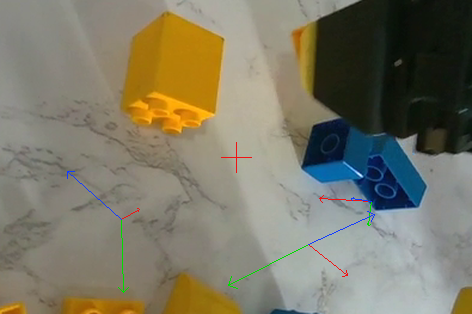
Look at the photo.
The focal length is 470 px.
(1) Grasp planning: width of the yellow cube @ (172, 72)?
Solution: About 4.3 centimeters
